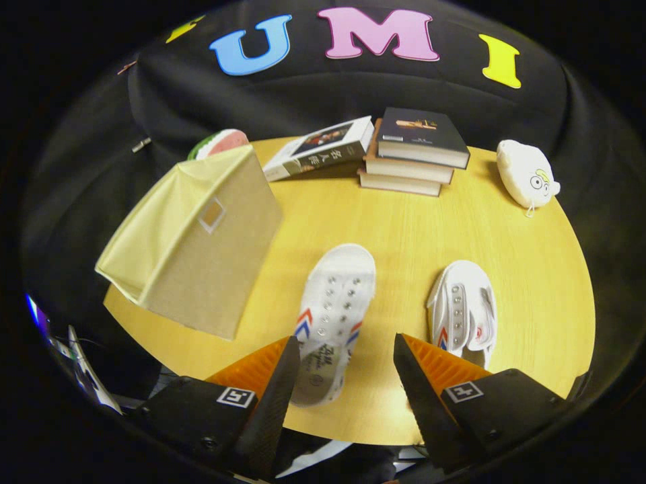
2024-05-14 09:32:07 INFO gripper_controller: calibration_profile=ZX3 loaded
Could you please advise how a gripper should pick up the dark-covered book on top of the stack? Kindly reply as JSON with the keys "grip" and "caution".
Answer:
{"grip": "Hold it firmly by the spine or a closed edge and lift it level", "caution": "Avoid pulling on the cover alone or knocking the books beneath it"}
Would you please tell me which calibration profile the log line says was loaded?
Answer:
ZX3
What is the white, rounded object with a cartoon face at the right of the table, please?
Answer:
A plush toy
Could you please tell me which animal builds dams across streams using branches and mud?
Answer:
Beavers build dams across streams using branches and mud.
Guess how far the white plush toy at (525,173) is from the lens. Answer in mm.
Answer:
approx. 285 mm
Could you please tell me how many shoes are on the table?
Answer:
Two shoes
